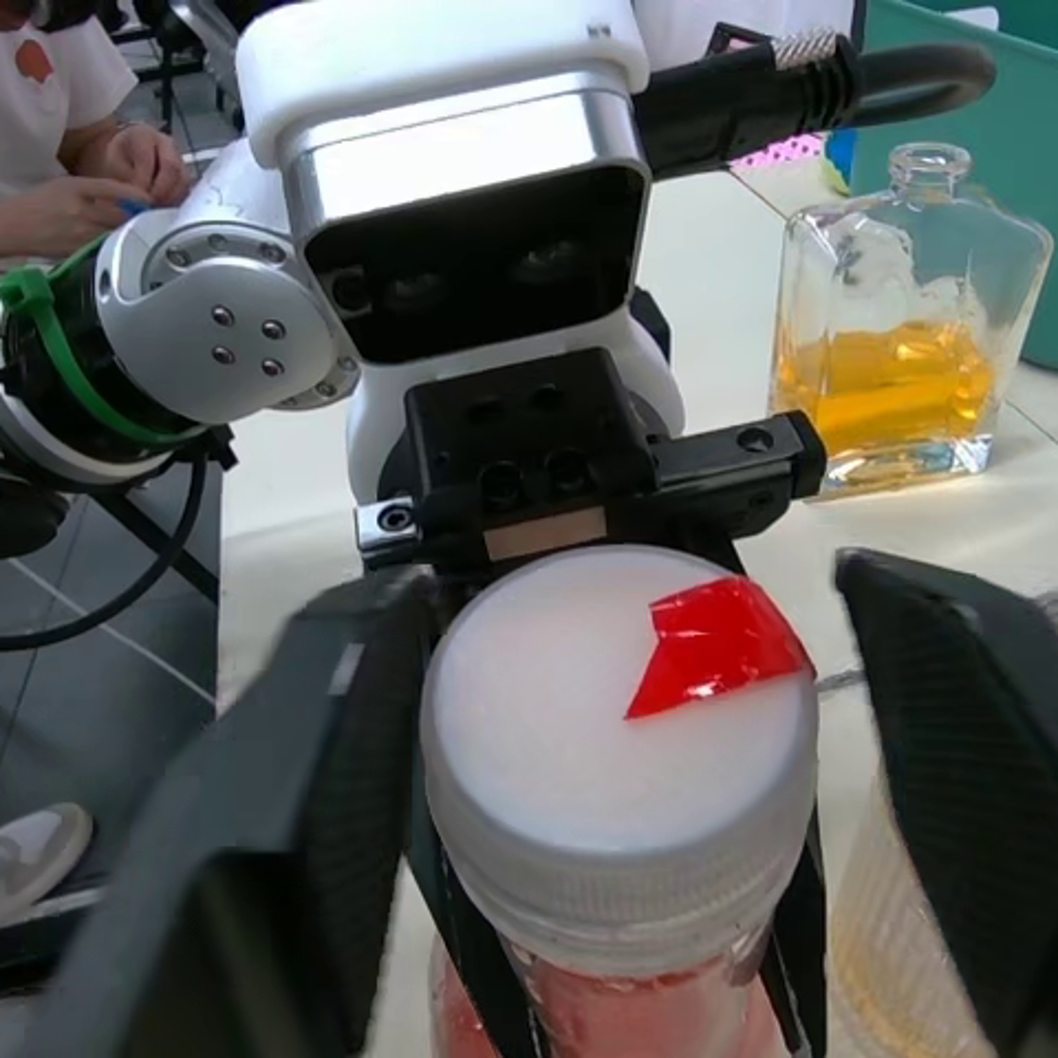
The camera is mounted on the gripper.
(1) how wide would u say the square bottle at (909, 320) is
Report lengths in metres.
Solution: Around 0.101 metres
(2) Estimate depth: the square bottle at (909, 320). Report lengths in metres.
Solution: Around 0.356 metres
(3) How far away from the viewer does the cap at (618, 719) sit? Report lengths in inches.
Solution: Around 3.4 inches
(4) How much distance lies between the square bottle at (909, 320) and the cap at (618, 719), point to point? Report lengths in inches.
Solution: Around 12.6 inches
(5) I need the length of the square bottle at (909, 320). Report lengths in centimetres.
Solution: Around 14.7 centimetres
